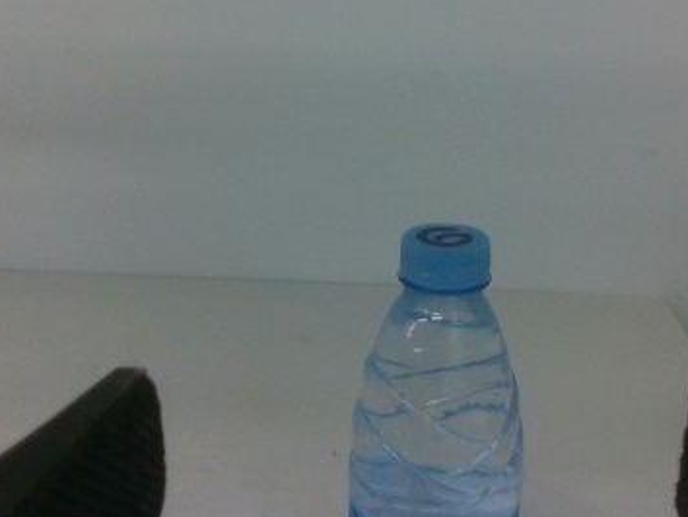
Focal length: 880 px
(1) What left-right shift would put the TCP in line with the bottle at (x=436, y=416) in mm?
Solution: right: 13 mm
(2) Would the tool's pointing direction hit within 20 mm of the blue cap at (x=446, y=249)?
[1] No
[2] Yes
Solution: 1
(3) Robot, how far forward along the approach axis is the bottle at (x=436, y=416) from your fingertips?
[1] 153 mm
[2] 72 mm
[3] 34 mm
Solution: 1
